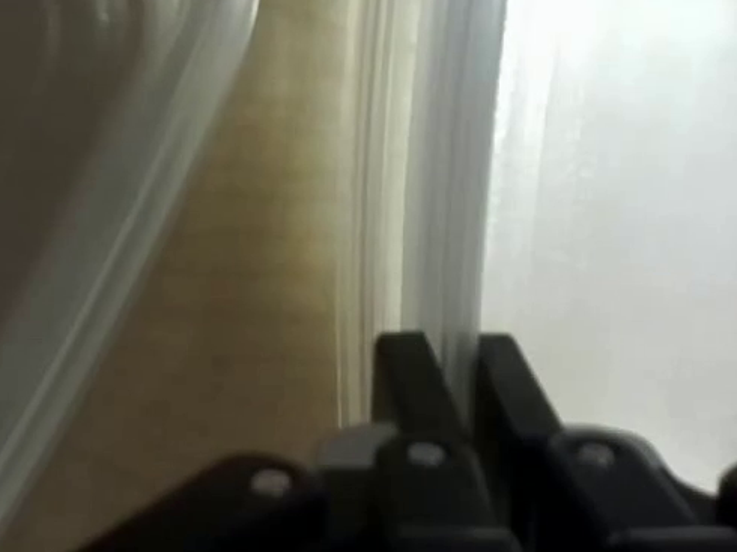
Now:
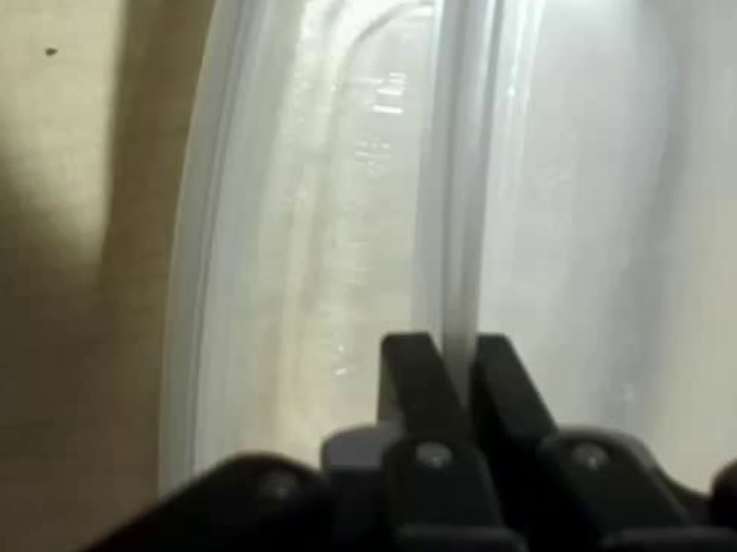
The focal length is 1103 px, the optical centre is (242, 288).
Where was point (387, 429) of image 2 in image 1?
on the gripper
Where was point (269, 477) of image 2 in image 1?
on the gripper
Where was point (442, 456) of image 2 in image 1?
on the gripper
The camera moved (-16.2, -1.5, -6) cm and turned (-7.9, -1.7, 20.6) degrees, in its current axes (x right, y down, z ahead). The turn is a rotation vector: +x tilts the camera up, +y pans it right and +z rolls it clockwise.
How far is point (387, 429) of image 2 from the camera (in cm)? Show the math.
Match in image 1: it moves with the camera, so can't triangulate
Depth ≈ 14.5 cm
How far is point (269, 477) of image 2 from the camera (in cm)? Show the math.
Match in image 1: it moves with the camera, so can't triangulate
Depth ≈ 12.0 cm
